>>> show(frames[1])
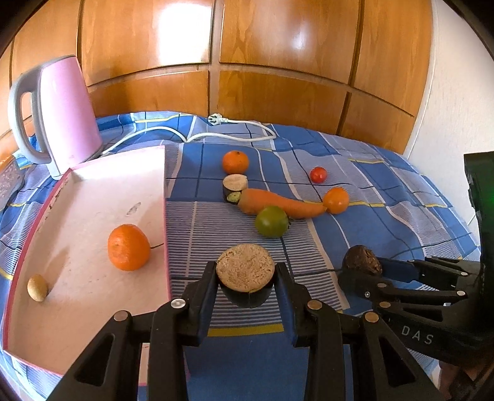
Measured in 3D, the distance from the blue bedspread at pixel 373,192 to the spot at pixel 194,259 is 312 mm.
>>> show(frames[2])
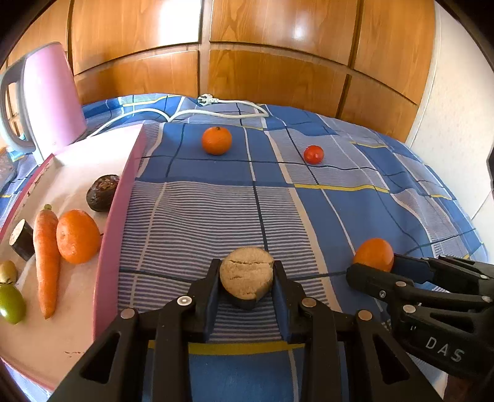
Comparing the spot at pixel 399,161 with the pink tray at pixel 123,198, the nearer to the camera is the pink tray at pixel 123,198.
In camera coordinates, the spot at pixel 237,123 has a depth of 299 mm.
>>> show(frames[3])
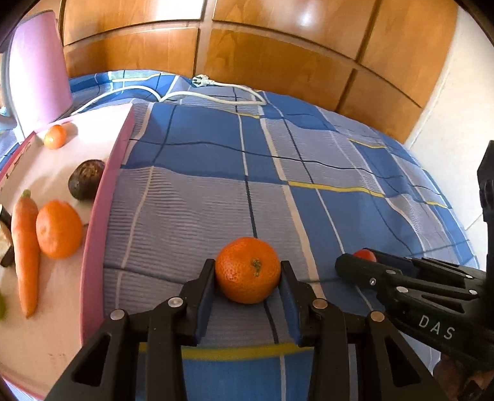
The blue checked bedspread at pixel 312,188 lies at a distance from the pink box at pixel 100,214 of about 199 mm.
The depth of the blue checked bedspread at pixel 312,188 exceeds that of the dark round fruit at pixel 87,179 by 92 mm.
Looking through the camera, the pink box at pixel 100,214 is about 105 mm away.
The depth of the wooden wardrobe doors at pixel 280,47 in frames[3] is 346 mm.
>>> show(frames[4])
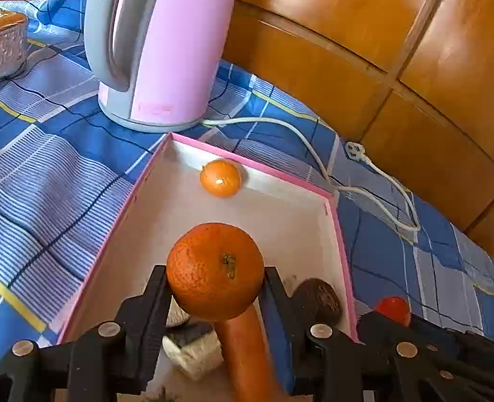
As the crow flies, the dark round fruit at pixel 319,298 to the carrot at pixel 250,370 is 83 mm.
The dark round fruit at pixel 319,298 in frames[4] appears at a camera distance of 213 mm.
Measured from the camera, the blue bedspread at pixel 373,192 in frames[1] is 296 mm away.
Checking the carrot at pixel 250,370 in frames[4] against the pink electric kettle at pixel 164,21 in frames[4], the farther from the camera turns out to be the pink electric kettle.
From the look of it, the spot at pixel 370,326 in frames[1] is 53 mm from the camera.
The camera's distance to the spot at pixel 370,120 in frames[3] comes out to 500 mm.
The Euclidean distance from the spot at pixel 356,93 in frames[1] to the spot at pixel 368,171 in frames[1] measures 284 mm.
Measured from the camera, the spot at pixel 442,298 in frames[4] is 337 mm away.
